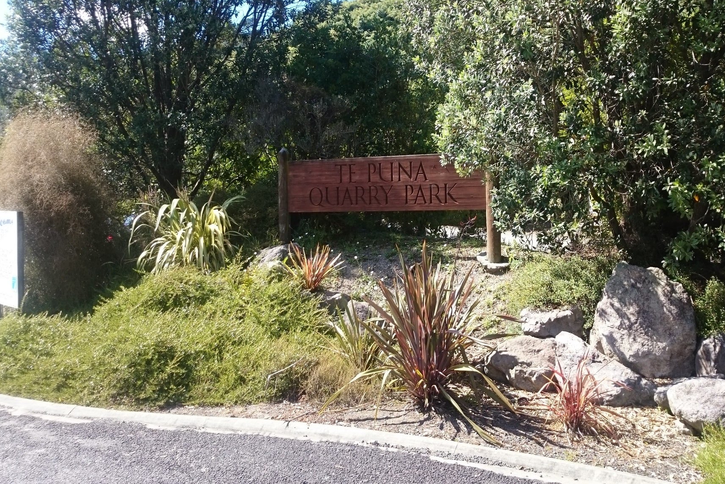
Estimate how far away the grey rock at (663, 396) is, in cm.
488.3
